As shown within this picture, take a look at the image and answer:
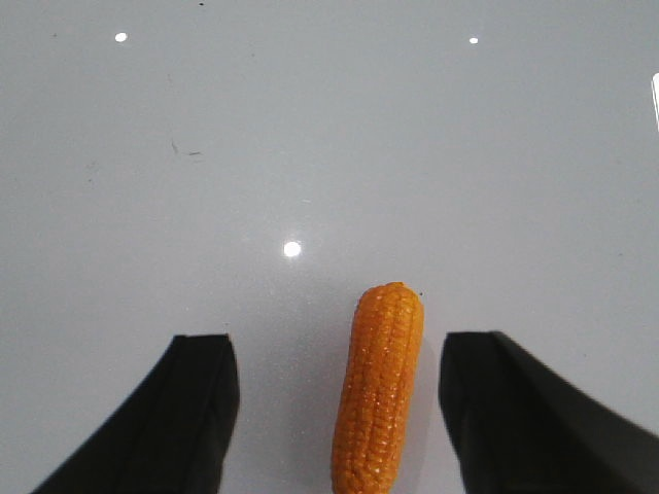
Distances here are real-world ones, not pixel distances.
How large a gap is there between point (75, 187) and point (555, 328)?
39.9cm

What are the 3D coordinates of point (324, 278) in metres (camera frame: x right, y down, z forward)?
(-0.001, 0.032, 0.378)

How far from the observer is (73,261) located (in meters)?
0.403

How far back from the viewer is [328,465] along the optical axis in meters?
0.311

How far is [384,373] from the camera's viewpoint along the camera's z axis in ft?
0.952

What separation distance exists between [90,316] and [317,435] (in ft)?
0.620

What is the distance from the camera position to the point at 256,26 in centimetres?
54.5

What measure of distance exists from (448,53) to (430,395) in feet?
1.094

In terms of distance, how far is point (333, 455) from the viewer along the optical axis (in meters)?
0.285

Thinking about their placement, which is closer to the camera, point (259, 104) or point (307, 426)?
point (307, 426)

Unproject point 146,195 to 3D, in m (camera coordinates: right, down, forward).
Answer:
(-0.153, -0.034, 0.435)

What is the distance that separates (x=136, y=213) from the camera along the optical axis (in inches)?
16.71

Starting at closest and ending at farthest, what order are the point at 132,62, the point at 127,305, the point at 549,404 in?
the point at 549,404 < the point at 127,305 < the point at 132,62

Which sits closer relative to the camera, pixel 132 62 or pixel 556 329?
pixel 556 329

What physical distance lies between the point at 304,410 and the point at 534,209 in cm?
23.0

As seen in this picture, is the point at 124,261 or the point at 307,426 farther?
the point at 124,261

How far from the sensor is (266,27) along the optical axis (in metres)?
0.543

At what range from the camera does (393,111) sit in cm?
46.2

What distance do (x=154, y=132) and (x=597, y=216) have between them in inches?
15.09

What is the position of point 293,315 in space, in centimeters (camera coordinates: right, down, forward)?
(-2.3, 5.8, 36.4)

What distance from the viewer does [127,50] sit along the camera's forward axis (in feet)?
1.774

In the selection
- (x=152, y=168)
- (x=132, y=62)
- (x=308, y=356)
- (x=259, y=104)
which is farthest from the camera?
(x=132, y=62)

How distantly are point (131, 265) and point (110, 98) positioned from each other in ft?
0.655
